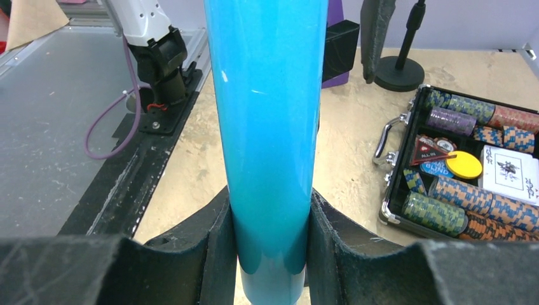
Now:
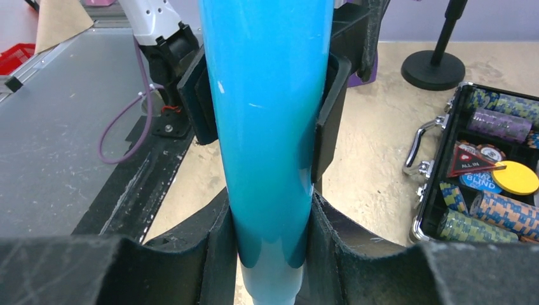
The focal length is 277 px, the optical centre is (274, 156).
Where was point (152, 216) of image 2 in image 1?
[144, 208]
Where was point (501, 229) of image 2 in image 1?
[452, 206]
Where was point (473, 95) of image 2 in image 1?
[430, 96]
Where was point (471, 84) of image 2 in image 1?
[429, 86]
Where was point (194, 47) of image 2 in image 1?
[182, 49]
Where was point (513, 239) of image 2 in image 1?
[460, 214]
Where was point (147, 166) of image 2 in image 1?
[136, 161]
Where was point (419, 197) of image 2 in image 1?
[387, 182]
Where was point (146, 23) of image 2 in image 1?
[139, 26]
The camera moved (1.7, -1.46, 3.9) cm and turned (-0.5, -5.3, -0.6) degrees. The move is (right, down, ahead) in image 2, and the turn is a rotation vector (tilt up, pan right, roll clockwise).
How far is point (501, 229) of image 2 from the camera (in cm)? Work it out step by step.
Match in image 1: (452, 206)
Lens distortion: small
Corrected for the turn = (452, 206) rotated by (0.5, 5.3, 0.6) degrees = (490, 209)
Parallax in y = 209 - 229 = -20 px
Pixels from centre = 209 - 156 = 53 px
Depth = (focal length * move down - pixels from centre * move ahead) / parallax = (277 * (-1.46) - 53 * 3.9) / (-20) = (-404.42 - 206.7) / (-20) = -611.12 / (-20) = 30.6 cm
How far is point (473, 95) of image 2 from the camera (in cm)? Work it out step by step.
Match in image 1: (430, 96)
Lens distortion: small
Corrected for the turn = (430, 96) rotated by (0.5, 5.3, 0.6) degrees = (467, 92)
Parallax in x = 467 - 473 = -6 px, too small to triangulate
Estimated depth: about 41.9 cm
